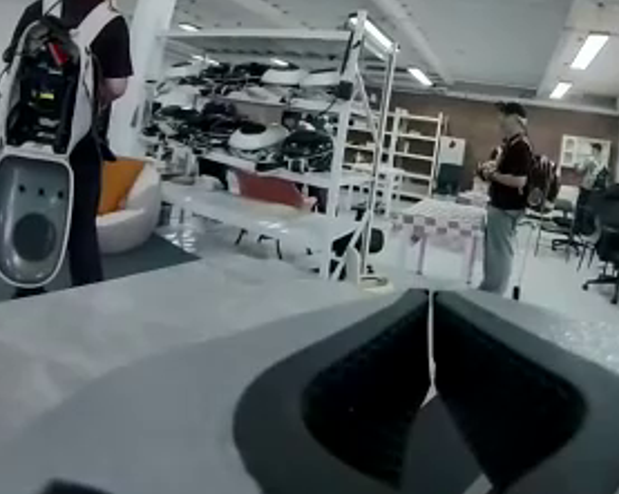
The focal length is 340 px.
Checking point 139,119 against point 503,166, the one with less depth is point 503,166.
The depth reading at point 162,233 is 3.06 meters.
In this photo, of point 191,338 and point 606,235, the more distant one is point 606,235.
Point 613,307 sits 2.27 meters from the camera.
